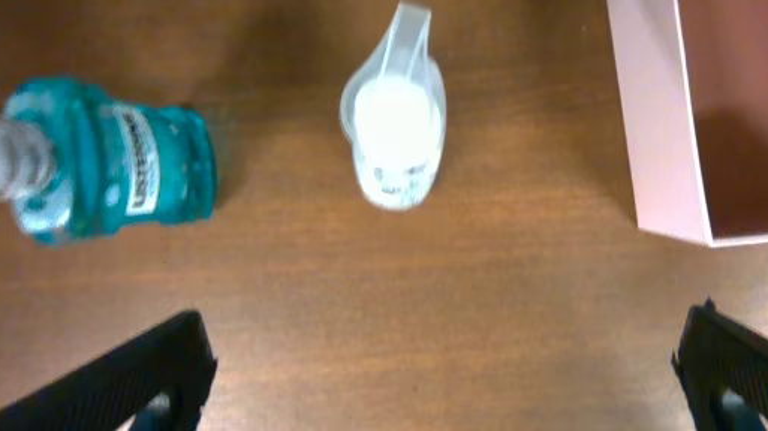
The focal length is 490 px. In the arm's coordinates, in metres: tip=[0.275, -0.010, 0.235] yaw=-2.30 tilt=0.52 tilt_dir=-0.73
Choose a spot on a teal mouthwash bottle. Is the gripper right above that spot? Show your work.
Teal mouthwash bottle: at (96, 162)
Spot straight below the gripper: (446, 234)
Offset right in the picture: about -0.159 m
Offset up in the picture: about 0.040 m
Picture right, in the arm's axes = (cos(yaw), sin(yaw)) = (cos(-2.30), sin(-2.30)) = (-0.666, -0.746)
Picture up, in the arm's axes = (-sin(yaw), cos(yaw)) = (0.746, -0.666)
Move = offset right * picture right + offset up * picture up = -0.159 * (-0.666, -0.746) + 0.040 * (0.746, -0.666) = (0.136, 0.092) m
Goal = tip + move = (0.275, -0.010) + (0.136, 0.092) = (0.411, 0.082) m
Length of the move = sqrt(0.136^2 + 0.092^2) = 0.164 m
Lined up (within 0.02 m)? 0.164 >= 0.02, so no
